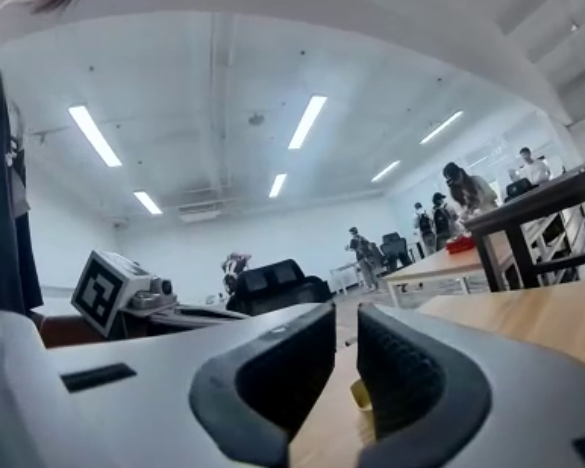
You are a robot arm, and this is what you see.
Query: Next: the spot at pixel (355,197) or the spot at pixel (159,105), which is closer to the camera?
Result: The spot at pixel (159,105)
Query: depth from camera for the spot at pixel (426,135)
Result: 3.68 meters
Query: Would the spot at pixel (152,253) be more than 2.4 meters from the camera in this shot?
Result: Yes
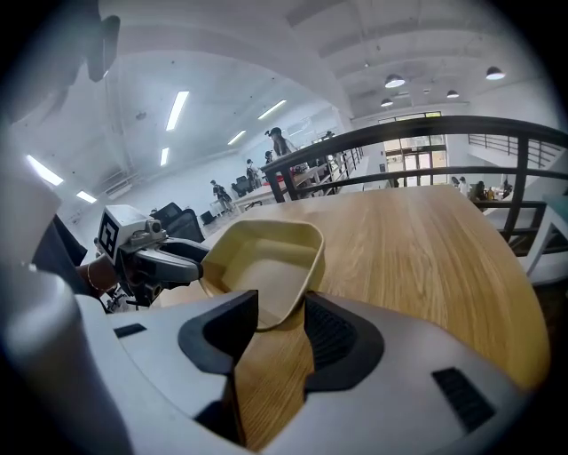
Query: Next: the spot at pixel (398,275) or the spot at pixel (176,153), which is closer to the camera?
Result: The spot at pixel (398,275)
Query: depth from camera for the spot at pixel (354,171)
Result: 3.31 meters
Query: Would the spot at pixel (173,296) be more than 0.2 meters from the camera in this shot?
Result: Yes
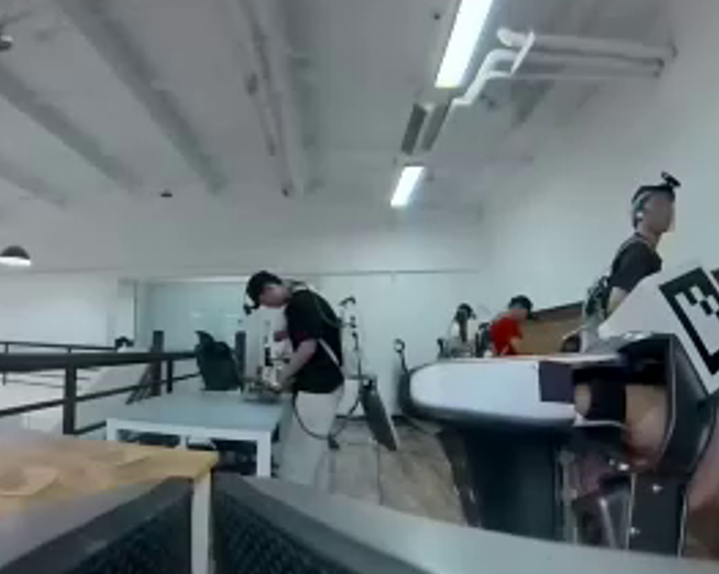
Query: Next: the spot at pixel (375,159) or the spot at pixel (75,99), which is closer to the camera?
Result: The spot at pixel (75,99)
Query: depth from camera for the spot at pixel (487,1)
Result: 2.06 meters
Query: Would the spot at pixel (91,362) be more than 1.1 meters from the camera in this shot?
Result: Yes
